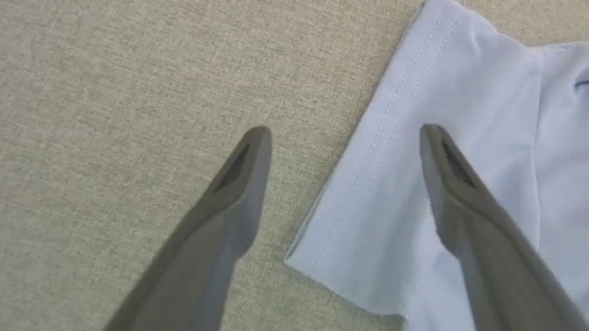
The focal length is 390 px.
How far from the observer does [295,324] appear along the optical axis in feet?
0.536

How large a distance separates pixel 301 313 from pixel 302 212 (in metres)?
0.040

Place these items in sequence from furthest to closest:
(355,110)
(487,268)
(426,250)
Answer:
(355,110) > (426,250) > (487,268)

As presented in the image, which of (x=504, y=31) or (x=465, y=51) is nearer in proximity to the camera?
(x=465, y=51)

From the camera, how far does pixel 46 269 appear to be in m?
0.157

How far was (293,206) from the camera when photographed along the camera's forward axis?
0.548 ft

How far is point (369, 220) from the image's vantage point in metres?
0.165

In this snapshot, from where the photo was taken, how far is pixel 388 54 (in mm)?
182

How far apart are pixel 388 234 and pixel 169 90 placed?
4.41 inches

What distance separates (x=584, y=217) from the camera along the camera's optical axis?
0.543 ft

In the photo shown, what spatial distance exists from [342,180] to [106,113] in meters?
0.103

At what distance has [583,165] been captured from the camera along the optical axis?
0.170 m

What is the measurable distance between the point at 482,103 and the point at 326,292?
0.107 meters

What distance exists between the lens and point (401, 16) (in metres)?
0.187

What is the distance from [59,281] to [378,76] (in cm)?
15.5

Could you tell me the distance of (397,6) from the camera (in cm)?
18.8

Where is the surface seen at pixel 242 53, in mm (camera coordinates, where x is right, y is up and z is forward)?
(-24, 52, 176)

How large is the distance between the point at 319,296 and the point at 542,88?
5.69 inches

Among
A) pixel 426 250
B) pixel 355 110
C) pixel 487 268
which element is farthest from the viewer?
pixel 355 110

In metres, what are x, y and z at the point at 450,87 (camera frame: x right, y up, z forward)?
(0.072, 0.036, 0.170)

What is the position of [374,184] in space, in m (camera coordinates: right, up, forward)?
(0.034, -0.008, 0.167)

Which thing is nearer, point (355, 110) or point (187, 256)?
point (187, 256)
